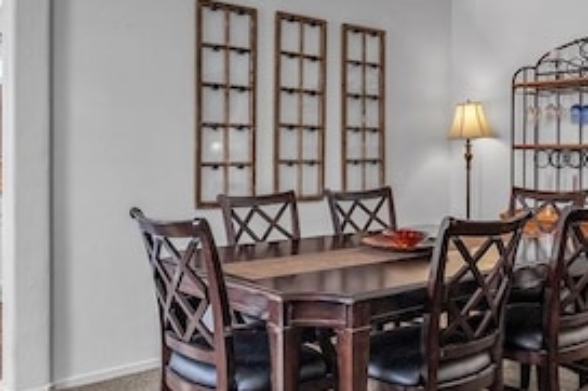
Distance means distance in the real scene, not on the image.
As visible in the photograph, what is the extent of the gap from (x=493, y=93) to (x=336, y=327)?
3407 mm

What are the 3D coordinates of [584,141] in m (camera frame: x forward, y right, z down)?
(4.59, 1.93, -0.36)

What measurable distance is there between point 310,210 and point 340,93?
2.71 feet

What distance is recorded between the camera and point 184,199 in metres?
4.05

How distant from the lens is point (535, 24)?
15.7 ft

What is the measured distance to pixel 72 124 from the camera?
3627 mm

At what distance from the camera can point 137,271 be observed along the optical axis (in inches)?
153

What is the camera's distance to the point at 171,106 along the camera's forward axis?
396 centimetres

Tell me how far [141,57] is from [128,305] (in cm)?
135

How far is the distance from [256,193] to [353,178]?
0.87 meters

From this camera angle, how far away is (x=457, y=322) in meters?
2.39

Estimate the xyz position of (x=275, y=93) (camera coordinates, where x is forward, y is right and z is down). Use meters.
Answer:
(4.42, -0.11, -0.65)

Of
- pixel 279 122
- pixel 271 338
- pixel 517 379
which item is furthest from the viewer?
pixel 279 122

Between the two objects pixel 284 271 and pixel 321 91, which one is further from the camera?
pixel 321 91

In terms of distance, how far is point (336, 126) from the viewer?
4.78 meters

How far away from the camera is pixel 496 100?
5.09 metres

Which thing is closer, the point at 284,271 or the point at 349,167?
the point at 284,271

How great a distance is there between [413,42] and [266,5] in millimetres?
1345

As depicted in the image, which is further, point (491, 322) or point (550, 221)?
point (550, 221)

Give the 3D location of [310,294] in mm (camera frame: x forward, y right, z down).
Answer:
(2189, 53, 304)

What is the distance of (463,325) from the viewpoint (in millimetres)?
2413

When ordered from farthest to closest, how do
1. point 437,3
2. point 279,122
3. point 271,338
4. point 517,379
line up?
1. point 437,3
2. point 279,122
3. point 517,379
4. point 271,338

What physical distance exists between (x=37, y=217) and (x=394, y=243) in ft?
5.77
